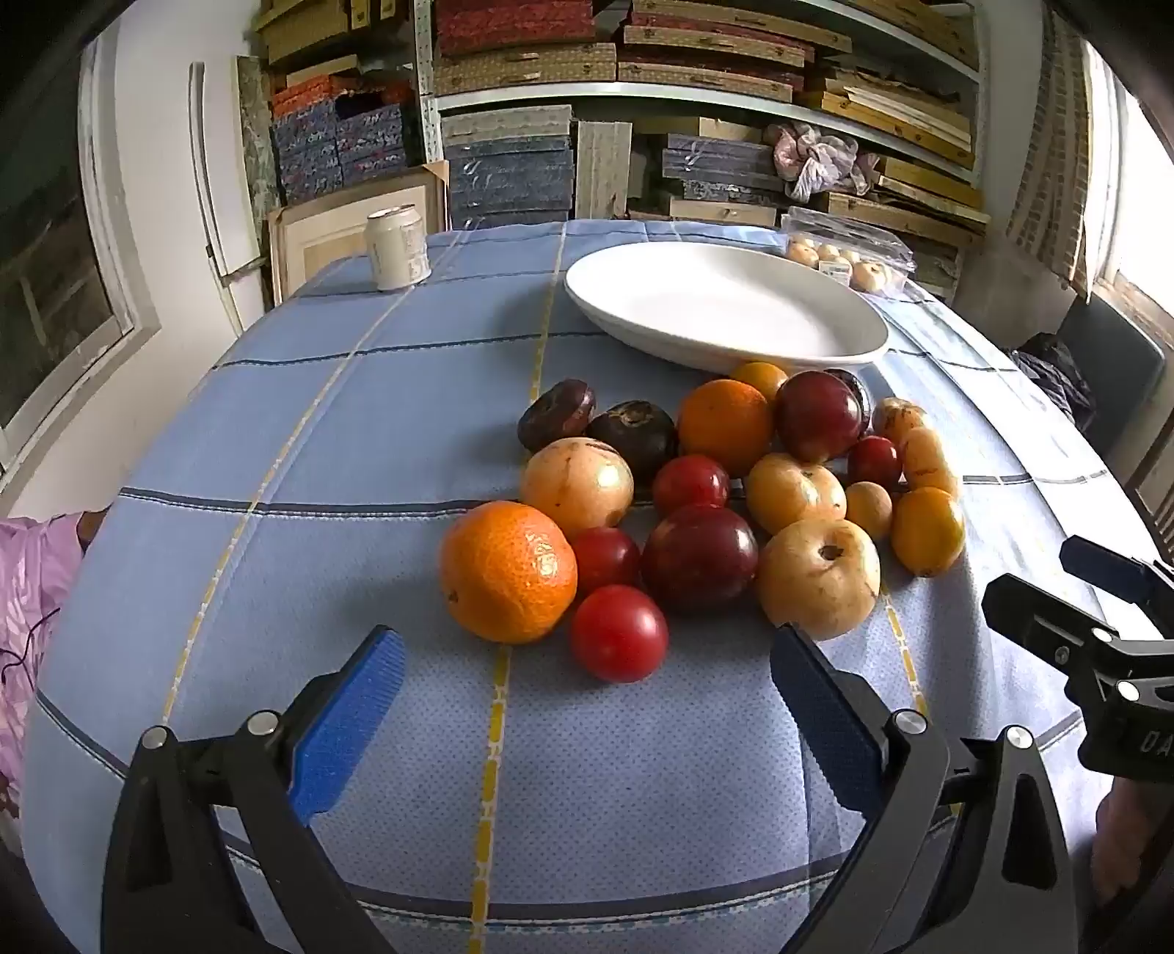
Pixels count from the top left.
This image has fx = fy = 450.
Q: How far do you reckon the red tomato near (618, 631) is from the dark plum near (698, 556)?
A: 36 millimeters
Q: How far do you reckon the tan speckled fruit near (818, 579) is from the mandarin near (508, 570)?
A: 98 millimeters
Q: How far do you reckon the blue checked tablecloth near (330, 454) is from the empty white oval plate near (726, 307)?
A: 321 millimeters
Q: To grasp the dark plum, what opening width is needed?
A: 41 millimeters
